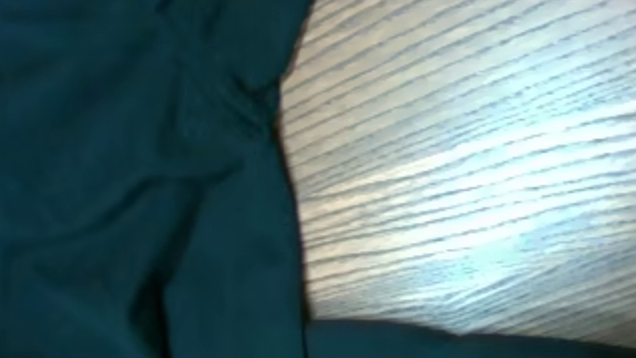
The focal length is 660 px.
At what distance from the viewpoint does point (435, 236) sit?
34.2 cm

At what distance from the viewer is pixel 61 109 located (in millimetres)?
421

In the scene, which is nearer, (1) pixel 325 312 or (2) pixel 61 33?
(1) pixel 325 312

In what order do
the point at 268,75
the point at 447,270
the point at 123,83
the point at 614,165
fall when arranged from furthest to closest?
the point at 123,83, the point at 268,75, the point at 447,270, the point at 614,165

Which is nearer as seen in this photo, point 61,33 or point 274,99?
point 274,99

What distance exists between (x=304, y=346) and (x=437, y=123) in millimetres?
143

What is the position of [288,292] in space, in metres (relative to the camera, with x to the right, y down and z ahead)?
(-0.015, 0.064, 0.366)

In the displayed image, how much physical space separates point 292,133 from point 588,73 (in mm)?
162

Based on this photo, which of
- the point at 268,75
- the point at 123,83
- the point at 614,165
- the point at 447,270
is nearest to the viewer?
the point at 614,165

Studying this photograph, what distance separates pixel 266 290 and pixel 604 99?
8.18 inches

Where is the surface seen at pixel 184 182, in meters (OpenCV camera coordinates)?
(-0.076, 0.003, 0.396)

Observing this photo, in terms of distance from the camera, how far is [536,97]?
327mm

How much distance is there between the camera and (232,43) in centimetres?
38.5

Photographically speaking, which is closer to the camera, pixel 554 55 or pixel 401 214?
pixel 554 55

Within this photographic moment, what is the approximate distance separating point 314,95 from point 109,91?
0.126m

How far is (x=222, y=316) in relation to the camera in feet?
1.245

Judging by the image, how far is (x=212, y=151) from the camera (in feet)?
1.284

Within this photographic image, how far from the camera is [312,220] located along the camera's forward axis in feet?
1.209

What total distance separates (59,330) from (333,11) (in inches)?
10.04

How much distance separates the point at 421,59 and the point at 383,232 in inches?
3.73

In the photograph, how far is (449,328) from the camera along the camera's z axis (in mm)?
336

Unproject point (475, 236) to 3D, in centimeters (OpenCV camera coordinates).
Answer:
(8.3, 3.0, 33.4)

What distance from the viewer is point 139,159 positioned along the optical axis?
1.334 ft
